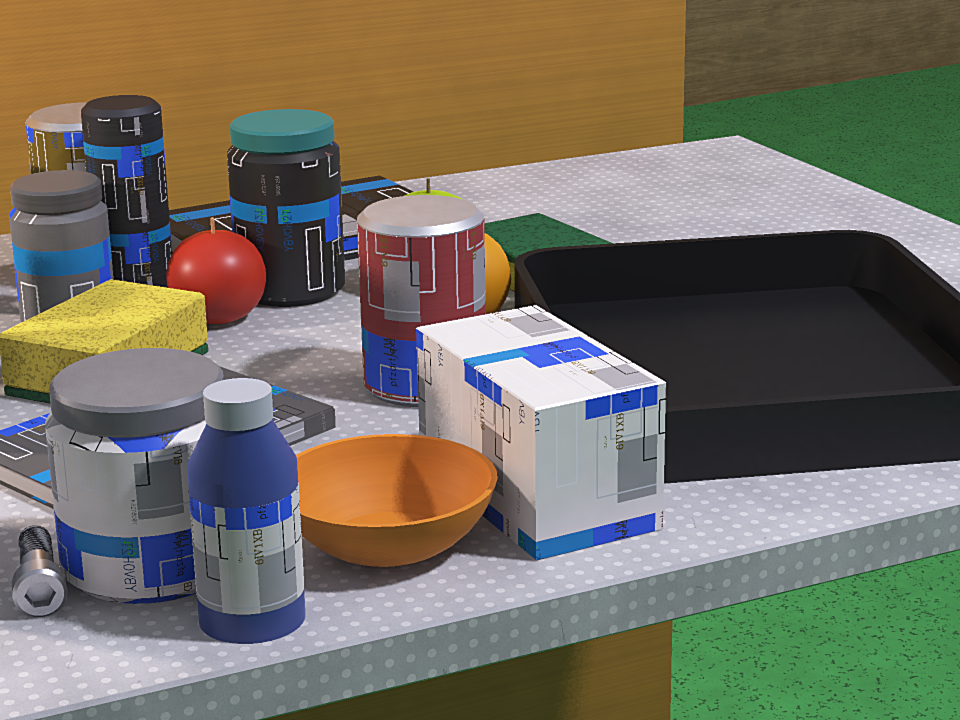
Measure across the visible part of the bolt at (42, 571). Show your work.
Physical span ≈ 2.1 cm
Edge pixels: (16, 571), (62, 571)
Span in pixels = 62 - 16 = 46 px
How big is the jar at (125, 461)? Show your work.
Physical span ≈ 12.3 cm
Edge pixels: (108, 600), (140, 348)
Span in pixels = sqrt((140 - 108)^2 + (600 - 348)^2) = 254 px
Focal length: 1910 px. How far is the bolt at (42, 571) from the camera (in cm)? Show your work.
Depth = focal length * physical span / span in pixels = 1910 * 2.1 / 46 = 87.2 cm
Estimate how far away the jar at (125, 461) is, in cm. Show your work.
Depth = focal length * physical span / span in pixels = 1910 * 12.3 / 254 = 92.5 cm
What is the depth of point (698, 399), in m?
1.117
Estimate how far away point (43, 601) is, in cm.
88.8
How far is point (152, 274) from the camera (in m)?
1.300
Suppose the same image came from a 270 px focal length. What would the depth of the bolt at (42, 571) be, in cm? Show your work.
Depth = focal length * physical span / span in pixels = 270 * 2.1 / 46 = 12.3 cm
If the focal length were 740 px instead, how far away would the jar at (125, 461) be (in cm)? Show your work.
Depth = focal length * physical span / span in pixels = 740 * 12.3 / 254 = 35.8 cm
